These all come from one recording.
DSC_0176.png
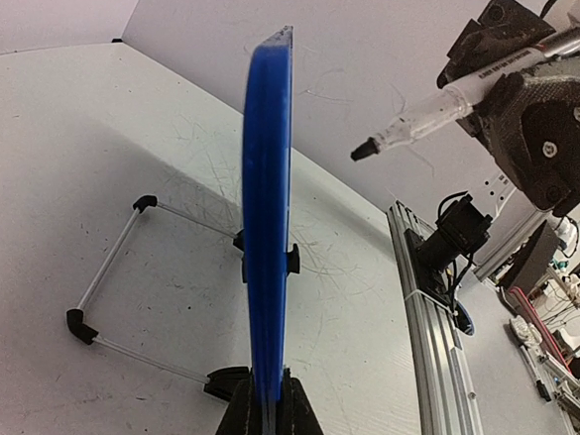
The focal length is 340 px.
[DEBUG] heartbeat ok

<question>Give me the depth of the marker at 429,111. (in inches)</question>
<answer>Around 3.1 in.</answer>
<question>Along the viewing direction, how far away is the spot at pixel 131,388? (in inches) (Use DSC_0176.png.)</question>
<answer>About 6.9 in from the camera.</answer>
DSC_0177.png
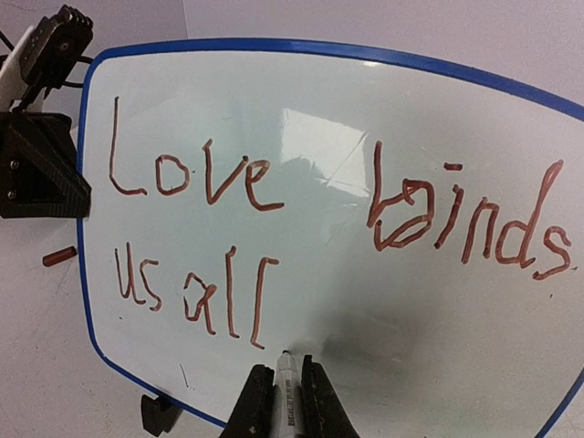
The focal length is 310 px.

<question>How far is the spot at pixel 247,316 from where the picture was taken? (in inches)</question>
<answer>Looks like 5.4 in.</answer>
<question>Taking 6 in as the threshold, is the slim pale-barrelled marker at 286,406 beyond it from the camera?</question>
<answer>Nope</answer>
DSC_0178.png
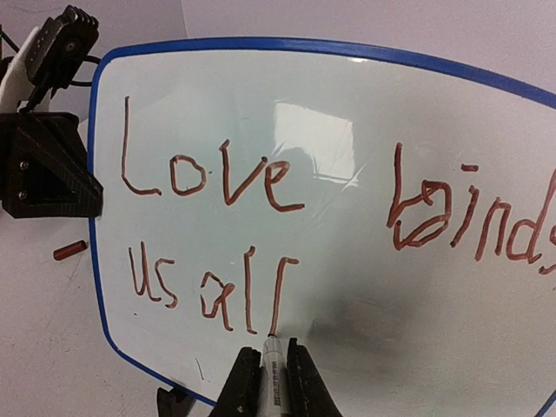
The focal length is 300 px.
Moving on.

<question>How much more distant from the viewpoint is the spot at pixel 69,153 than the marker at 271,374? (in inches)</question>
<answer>Roughly 2.9 in farther from the camera.</answer>
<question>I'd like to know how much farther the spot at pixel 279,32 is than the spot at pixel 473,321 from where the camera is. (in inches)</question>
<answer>The spot at pixel 279,32 is 18.0 in farther back.</answer>
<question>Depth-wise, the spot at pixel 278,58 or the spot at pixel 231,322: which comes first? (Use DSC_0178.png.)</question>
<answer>The spot at pixel 278,58, I think.</answer>
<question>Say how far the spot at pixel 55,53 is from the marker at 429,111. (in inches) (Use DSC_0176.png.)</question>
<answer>Looks like 23.7 in.</answer>
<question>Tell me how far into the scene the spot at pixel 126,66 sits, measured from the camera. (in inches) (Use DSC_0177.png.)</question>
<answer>5.3 in, roughly.</answer>
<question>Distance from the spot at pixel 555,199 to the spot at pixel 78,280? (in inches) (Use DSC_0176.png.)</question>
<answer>Around 11.5 in.</answer>
